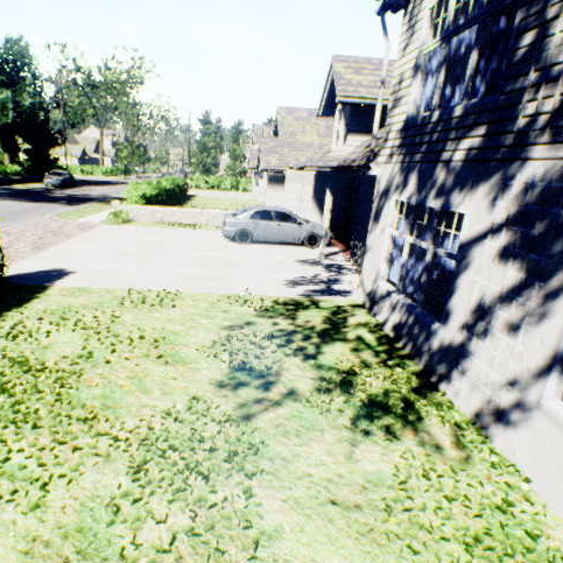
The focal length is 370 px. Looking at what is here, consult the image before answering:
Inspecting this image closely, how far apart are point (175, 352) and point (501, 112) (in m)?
6.08

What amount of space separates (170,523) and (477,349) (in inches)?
177

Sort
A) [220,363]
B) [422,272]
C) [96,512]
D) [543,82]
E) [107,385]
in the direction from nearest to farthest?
[96,512] → [543,82] → [107,385] → [220,363] → [422,272]

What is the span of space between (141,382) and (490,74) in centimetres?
707

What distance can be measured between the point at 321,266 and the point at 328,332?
5846mm

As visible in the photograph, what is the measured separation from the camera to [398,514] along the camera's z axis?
151 inches

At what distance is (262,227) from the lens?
631 inches

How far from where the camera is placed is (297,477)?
4.13 metres

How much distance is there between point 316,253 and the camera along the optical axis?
619 inches

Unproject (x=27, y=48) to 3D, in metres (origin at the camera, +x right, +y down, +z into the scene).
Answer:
(-26.88, -24.61, 37.40)

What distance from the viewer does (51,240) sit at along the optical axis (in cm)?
1390

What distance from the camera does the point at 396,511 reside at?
3.88 meters

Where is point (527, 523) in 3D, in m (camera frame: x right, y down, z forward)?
(2.44, 2.43, 3.95)

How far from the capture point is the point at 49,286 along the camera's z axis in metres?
9.12

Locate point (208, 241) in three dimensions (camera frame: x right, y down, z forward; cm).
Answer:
(-329, -174, 1623)

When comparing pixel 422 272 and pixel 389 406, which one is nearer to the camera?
pixel 389 406

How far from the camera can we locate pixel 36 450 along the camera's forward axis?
13.1ft

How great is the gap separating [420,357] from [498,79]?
4.54 m

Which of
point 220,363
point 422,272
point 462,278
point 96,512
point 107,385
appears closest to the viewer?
point 96,512

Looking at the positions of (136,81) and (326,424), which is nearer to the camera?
(326,424)

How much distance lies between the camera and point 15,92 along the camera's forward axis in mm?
38582

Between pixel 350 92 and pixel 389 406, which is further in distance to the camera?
pixel 350 92

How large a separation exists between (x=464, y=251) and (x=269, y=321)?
4.09 metres
